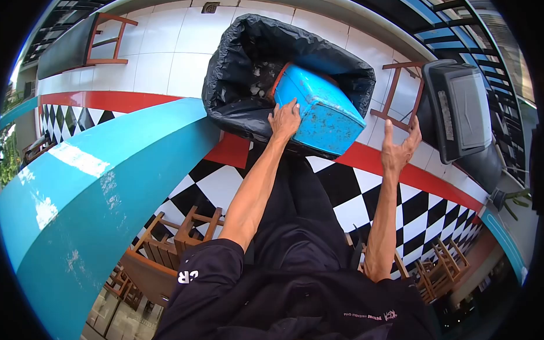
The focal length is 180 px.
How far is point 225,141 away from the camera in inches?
45.56

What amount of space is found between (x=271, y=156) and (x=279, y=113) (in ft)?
0.503

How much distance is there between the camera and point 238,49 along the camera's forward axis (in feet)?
1.656

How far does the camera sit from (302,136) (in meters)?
0.544

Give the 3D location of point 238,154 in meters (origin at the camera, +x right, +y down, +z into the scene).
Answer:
(-0.226, -0.103, 1.197)

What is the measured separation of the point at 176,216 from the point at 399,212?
2.347 m

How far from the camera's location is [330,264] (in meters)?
0.359

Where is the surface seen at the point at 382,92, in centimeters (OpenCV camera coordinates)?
(80.5, -56.3, 103.8)

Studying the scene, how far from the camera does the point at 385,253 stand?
0.321 meters

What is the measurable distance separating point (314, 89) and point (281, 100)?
0.640 feet

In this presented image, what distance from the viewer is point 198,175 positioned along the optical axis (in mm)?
1369

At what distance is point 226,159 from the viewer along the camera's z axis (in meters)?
1.129

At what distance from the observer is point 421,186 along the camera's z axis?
129.0 centimetres

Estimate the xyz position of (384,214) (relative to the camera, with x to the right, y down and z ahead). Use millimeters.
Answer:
(253, 100, 338)

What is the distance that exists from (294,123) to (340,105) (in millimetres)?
155

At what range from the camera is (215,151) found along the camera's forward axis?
1.083 m
